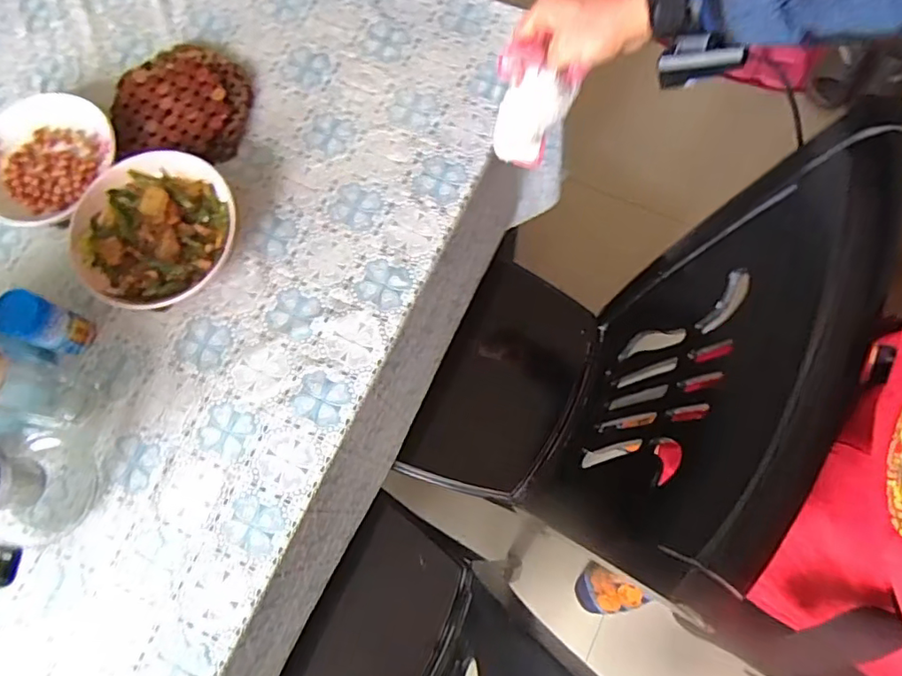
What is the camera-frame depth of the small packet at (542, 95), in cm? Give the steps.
Edges: (535, 37), (535, 168)
Physical size across the view ≈ 13.0 cm
Size in pixels = 168 − 37 = 131 px
Focal length ≈ 560 px
Distance from the camera = focal length × physical size / size in pixels = 560 × 13.0 / 131 = 55.6 cm
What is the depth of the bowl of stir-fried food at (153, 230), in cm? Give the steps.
Edges: (69, 230), (236, 230)
Physical size across the view ≈ 19.5 cm
Size in pixels = 236 − 69 = 167 px
Distance from the camera = focal length × physical size / size in pixels = 560 × 19.5 / 167 = 65.4 cm
